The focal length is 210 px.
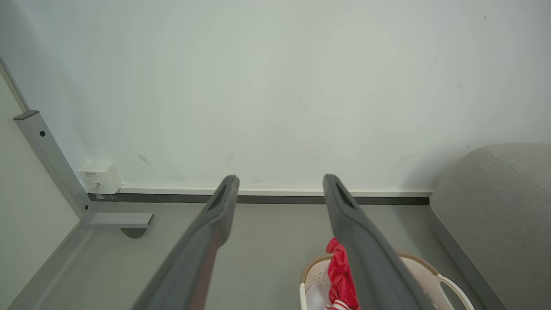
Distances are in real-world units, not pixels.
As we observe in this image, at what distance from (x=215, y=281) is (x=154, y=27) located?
62.1 cm

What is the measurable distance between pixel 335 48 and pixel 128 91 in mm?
531

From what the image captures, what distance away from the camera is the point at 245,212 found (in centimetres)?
73.0

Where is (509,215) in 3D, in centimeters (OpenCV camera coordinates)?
(48.9, 10.5, 41.1)

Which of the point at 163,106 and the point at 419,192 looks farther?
the point at 419,192

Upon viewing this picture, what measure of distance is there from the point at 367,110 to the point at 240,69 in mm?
359

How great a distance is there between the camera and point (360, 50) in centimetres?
49.6

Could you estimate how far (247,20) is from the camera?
45.6 centimetres

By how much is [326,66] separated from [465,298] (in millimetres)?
556

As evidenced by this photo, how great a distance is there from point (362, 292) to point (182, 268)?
5.6cm

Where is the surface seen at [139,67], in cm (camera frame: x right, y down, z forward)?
(-33.1, -23.8, 50.0)

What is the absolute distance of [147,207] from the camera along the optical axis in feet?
2.34

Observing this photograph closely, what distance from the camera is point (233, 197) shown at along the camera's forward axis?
96 millimetres

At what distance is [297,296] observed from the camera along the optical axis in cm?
51.3

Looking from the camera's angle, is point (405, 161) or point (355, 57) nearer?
point (355, 57)

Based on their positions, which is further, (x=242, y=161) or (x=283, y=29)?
(x=242, y=161)

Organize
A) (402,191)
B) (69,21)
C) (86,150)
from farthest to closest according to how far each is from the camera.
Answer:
(402,191) > (86,150) > (69,21)

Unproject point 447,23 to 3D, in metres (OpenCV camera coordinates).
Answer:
(0.402, -0.332, 0.464)

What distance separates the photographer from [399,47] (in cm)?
49.3

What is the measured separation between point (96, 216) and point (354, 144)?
78.4 centimetres

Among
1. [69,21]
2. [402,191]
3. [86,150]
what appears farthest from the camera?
[402,191]

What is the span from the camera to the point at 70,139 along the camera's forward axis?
0.60 metres

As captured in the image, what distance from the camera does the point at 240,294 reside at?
0.51 meters
